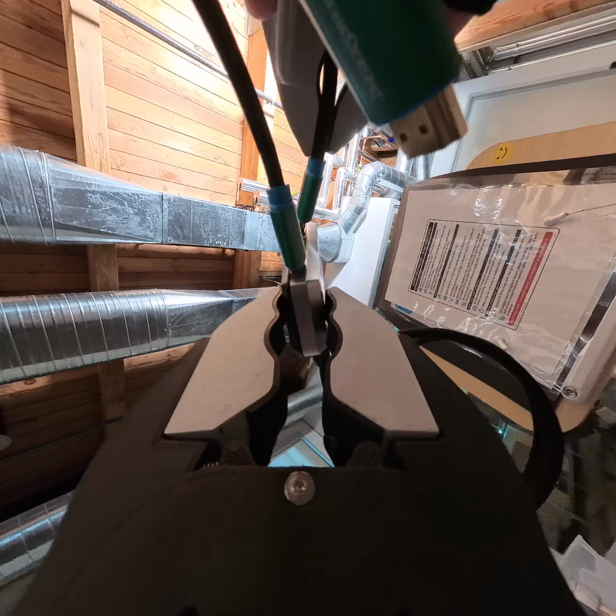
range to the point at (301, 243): 107 mm
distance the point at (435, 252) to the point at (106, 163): 2103 mm
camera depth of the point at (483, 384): 368 mm
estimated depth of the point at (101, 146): 1612 mm
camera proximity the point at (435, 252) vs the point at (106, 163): the point at (435, 252)
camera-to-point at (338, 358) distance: 84 mm
